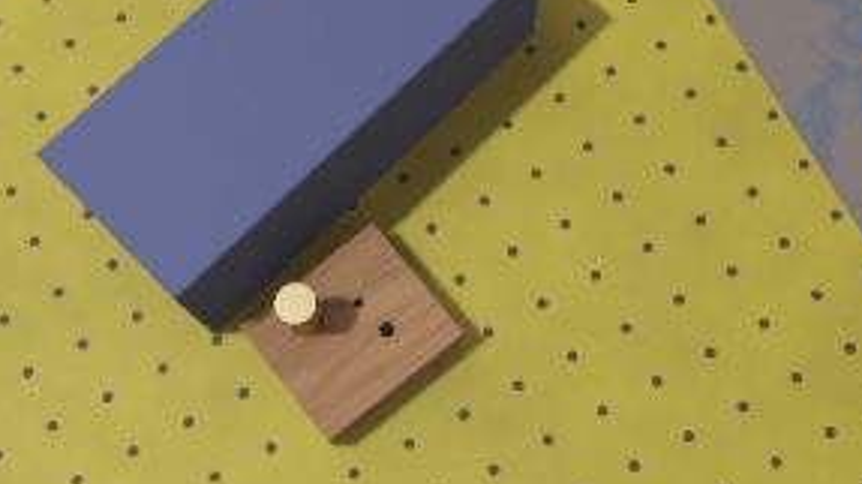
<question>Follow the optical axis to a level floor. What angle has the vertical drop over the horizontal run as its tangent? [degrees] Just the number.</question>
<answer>75</answer>
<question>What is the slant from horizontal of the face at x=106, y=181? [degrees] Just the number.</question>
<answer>0</answer>
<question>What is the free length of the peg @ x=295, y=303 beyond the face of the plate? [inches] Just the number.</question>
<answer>1.0</answer>
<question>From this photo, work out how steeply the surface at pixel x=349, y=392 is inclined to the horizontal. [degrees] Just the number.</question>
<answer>0</answer>
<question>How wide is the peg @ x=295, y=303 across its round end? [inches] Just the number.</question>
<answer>0.6</answer>
